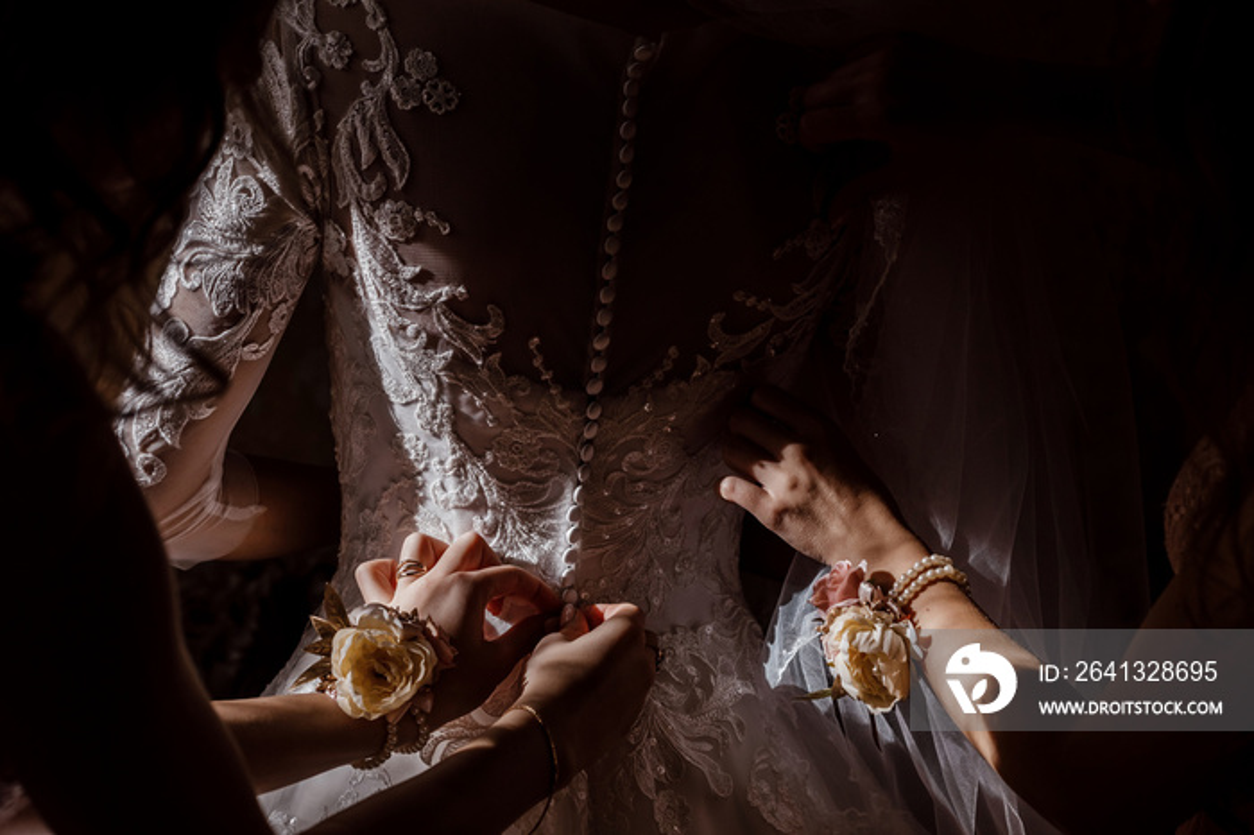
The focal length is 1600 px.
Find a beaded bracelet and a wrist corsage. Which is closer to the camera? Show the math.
Beaded bracelet: pixel (927, 579), depth ≈ 110.5 cm
Wrist corsage: pixel (378, 665), depth ≈ 98.6 cm
Compare the depths: 98.6 < 110.5
Closer to the camera: wrist corsage
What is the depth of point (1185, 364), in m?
1.025
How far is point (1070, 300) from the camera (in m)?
1.158
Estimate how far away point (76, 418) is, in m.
0.764
